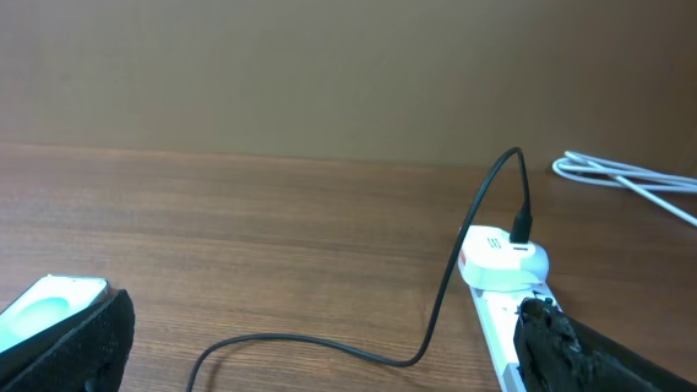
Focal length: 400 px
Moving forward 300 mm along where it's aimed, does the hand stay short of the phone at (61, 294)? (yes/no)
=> No
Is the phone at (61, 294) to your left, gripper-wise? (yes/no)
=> Yes
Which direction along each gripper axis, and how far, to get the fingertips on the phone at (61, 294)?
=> Left: 233 mm, then down: 171 mm, then forward: 195 mm
